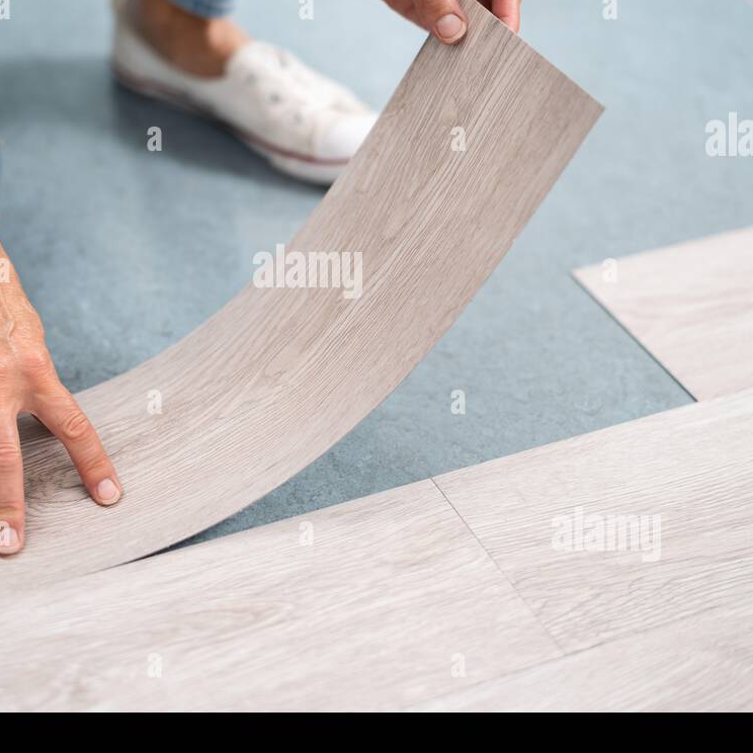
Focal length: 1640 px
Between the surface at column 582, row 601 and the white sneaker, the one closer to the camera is the surface at column 582, row 601.
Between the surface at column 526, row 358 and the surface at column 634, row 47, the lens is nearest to the surface at column 526, row 358.
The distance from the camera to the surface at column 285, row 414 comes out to 1.02 m.
